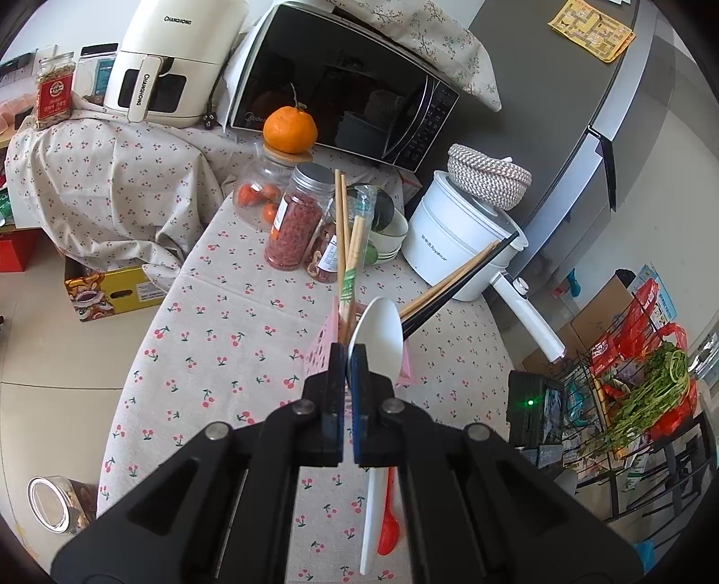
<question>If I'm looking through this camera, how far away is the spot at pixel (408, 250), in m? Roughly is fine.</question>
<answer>About 0.52 m.</answer>
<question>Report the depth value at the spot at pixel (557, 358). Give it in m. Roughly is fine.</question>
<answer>About 0.38 m.</answer>
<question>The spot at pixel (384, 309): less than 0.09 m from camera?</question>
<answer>No.</answer>
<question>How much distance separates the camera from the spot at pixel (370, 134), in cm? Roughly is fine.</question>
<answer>About 52 cm.</answer>
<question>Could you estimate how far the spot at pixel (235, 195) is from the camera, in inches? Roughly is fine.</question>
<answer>About 16 in.</answer>
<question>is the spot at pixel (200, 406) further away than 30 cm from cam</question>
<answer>No.</answer>
